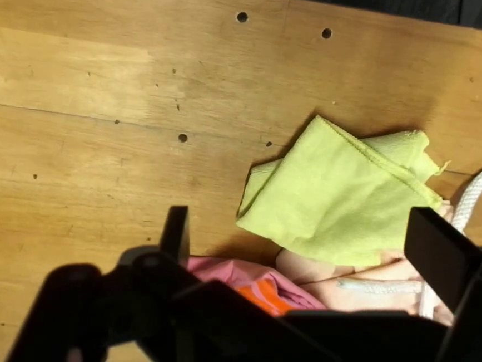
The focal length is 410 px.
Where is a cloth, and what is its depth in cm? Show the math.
Location: (330, 196)
Opposite edges: (248, 178), (437, 207)
Size in the image = √((437 − 248)² + (207 − 178)²) = 191 px
Real size ≈ 19.0 cm
Depth = focal length × real size ÷ size in the image = 410 × 19.0 ÷ 191 = 40.8 cm
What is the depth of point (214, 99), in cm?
41.1
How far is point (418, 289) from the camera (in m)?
0.446
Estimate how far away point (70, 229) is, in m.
0.476
